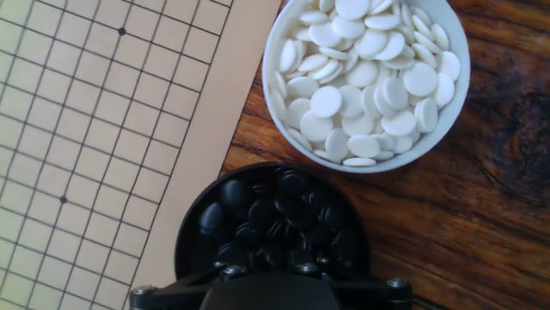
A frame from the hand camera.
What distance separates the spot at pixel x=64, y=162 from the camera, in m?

0.296 meters

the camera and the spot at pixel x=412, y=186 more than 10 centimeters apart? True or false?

true

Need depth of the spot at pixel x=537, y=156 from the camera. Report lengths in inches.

11.5 inches

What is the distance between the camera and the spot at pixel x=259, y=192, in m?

0.254 meters

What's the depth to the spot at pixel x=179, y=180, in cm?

29.6 centimeters

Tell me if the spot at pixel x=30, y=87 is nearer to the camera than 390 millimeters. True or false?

true

